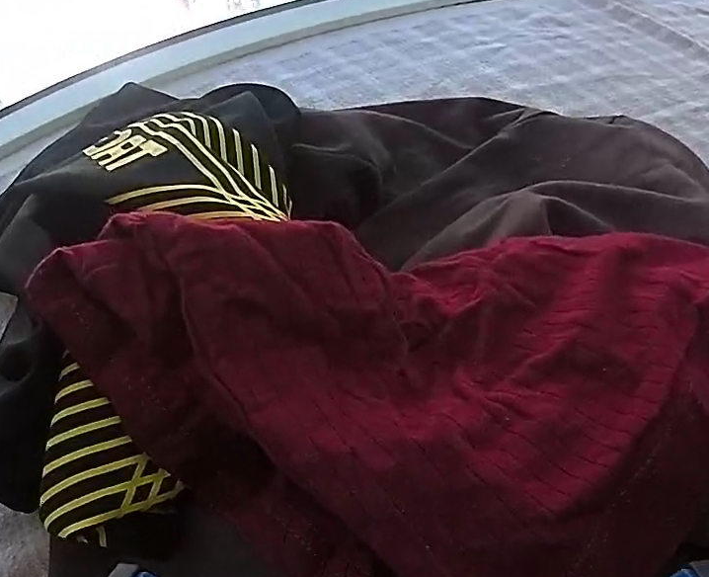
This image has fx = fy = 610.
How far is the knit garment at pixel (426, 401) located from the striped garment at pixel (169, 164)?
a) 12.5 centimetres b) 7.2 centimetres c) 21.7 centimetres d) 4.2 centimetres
a)
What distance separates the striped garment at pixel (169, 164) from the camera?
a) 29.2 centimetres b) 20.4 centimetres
b)
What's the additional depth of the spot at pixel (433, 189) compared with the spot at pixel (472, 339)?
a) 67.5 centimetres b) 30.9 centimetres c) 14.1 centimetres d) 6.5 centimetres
c)
